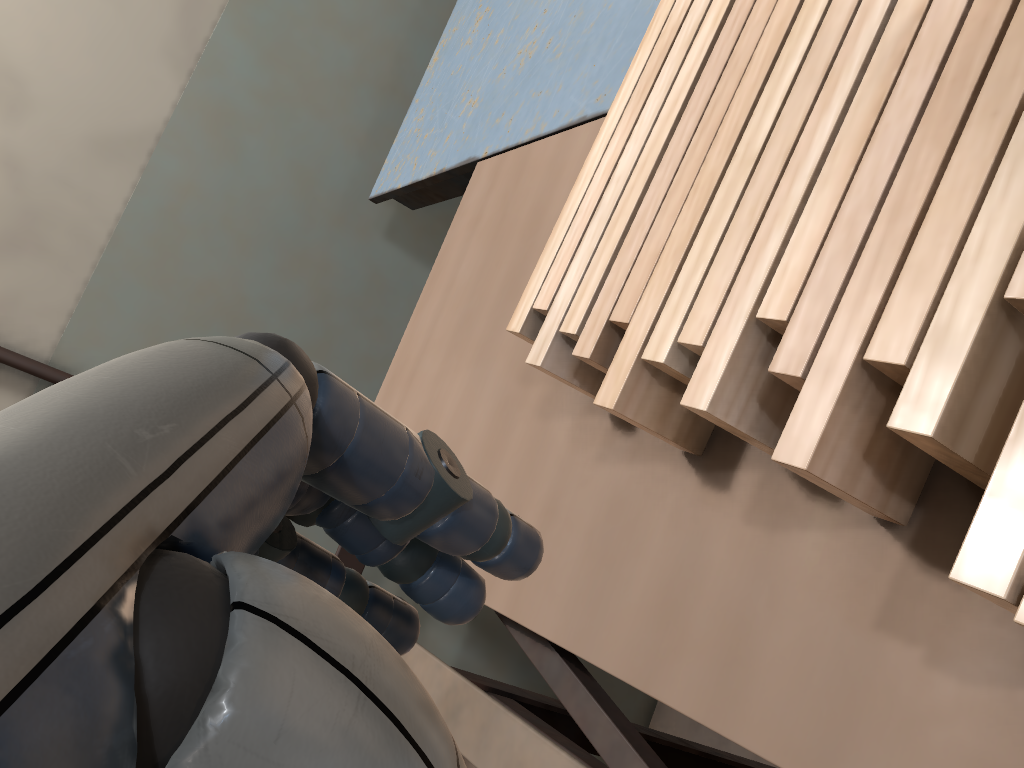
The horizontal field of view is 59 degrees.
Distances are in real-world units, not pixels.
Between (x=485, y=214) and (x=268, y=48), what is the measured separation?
0.51 metres

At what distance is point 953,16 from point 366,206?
0.91m

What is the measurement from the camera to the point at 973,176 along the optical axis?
28.4cm

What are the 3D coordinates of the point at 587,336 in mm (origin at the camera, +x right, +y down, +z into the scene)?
(36, -23, 433)

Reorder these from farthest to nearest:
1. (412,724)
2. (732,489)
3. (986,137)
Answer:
(732,489), (986,137), (412,724)

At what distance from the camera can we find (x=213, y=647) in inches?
3.07

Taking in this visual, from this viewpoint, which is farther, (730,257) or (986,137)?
(730,257)

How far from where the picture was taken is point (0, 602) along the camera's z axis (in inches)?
2.52

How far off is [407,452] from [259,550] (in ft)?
0.14

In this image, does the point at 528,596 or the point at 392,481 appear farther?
the point at 528,596

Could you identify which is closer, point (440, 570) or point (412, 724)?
point (412, 724)

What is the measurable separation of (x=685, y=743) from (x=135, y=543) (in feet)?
3.12

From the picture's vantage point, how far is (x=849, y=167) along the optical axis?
333 mm

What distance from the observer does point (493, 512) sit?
177 millimetres

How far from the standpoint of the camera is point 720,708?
0.35 m

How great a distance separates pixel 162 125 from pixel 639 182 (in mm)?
769

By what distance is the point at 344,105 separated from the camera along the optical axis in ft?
3.72

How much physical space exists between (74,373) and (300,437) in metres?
0.99

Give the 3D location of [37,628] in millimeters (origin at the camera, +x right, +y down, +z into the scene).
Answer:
(-34, 18, 65)

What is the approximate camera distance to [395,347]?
1183mm

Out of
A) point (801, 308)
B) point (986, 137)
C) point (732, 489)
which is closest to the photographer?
point (986, 137)

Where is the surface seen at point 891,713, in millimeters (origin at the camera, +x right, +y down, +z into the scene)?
(123, 107, 293)

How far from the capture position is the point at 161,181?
103.2cm
